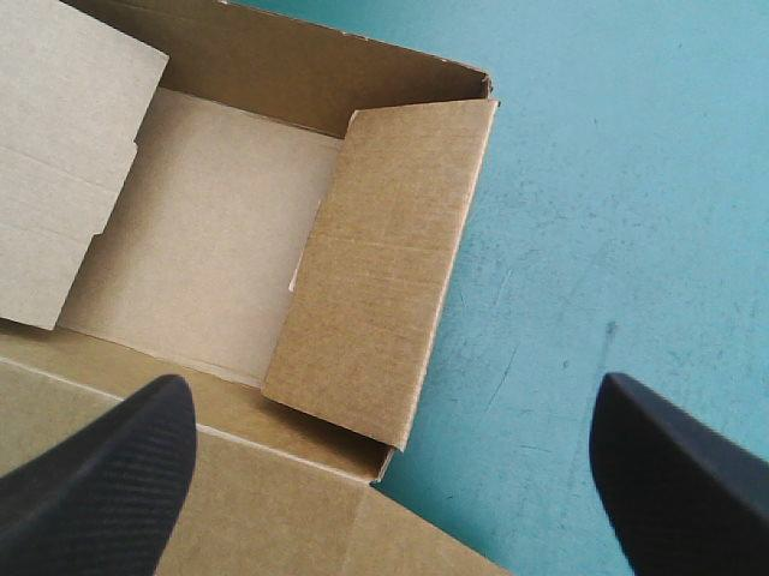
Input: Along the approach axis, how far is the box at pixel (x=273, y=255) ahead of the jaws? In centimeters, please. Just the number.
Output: 26.7
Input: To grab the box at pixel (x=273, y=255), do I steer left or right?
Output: left
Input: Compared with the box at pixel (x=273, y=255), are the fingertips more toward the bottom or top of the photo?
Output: bottom
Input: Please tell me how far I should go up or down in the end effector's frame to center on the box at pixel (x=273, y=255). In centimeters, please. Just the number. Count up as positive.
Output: -6.3
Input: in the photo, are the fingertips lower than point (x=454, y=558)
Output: no
